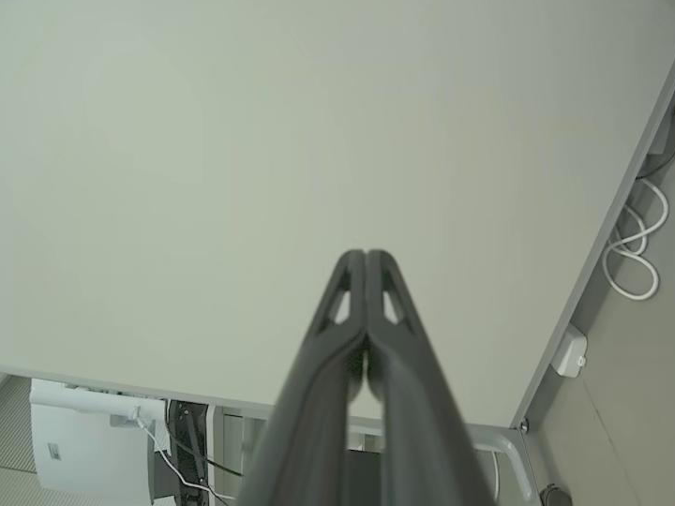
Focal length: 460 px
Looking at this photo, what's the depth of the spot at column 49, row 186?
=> about 786 millimetres
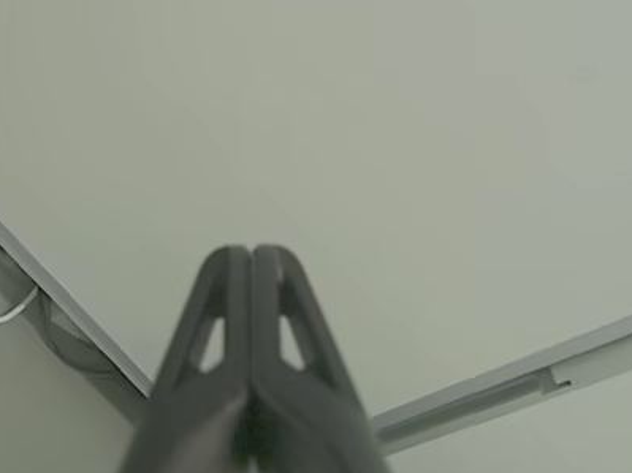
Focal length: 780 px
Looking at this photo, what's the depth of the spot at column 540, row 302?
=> about 866 millimetres
